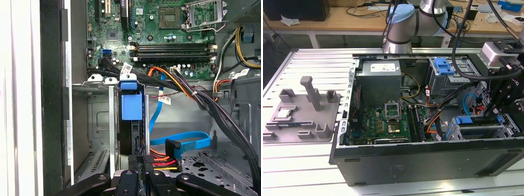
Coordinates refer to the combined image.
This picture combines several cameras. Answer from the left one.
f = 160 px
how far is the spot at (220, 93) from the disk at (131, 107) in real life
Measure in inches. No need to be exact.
8 inches
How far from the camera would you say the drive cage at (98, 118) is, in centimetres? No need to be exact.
32 centimetres
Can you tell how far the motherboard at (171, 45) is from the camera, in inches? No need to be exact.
12 inches
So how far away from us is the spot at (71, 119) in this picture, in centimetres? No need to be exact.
16 centimetres
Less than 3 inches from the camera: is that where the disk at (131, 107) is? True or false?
False
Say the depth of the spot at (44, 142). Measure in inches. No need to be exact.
6 inches
